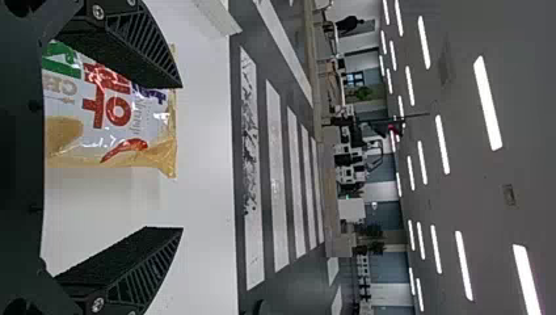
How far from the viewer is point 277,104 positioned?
12.570ft

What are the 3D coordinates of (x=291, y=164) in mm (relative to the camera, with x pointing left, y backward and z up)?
(-138, -4246, -125)

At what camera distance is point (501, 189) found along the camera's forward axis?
359.0 centimetres

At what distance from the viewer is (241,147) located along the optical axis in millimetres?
2578

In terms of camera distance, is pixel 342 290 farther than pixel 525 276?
Yes

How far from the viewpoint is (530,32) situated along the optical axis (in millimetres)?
2738

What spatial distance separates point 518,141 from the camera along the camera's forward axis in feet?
10.145

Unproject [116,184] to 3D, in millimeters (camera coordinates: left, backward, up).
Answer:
(205, -349, -35)

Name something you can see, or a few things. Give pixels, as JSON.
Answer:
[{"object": "yellow bag", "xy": [112, 124]}]

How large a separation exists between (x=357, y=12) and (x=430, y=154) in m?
8.333

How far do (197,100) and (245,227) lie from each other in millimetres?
2040

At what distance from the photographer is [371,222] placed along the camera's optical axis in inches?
534.62

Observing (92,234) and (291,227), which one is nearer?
(92,234)

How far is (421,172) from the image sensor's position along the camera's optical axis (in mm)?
8444

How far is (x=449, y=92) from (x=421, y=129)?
9.068ft

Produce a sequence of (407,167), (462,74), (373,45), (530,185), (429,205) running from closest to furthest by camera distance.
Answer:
(530,185), (462,74), (429,205), (407,167), (373,45)

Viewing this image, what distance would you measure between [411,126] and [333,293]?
578.1cm

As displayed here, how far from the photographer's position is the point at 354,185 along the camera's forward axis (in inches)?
393.38
